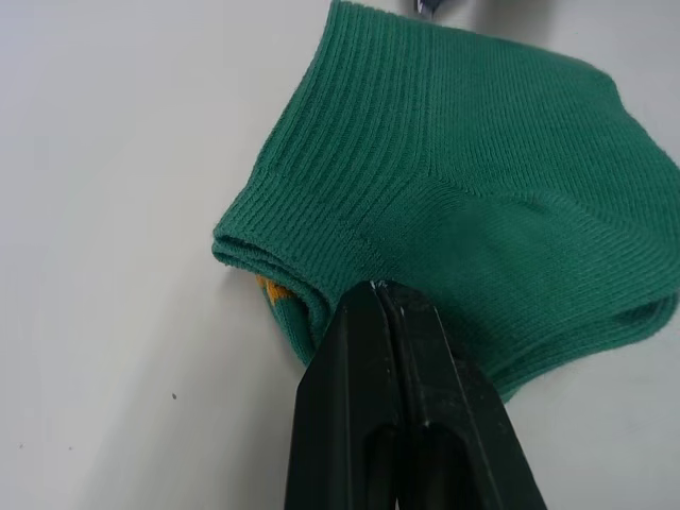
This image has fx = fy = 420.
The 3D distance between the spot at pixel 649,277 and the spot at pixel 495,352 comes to 31mm.
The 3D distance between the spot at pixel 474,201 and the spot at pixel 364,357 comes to 56mm.
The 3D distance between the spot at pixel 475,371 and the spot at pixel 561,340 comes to 21mm.
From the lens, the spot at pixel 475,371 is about 66mm away.
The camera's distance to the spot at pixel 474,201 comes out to 102mm.
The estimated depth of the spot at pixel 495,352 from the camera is 77mm.
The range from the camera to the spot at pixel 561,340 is 76mm.
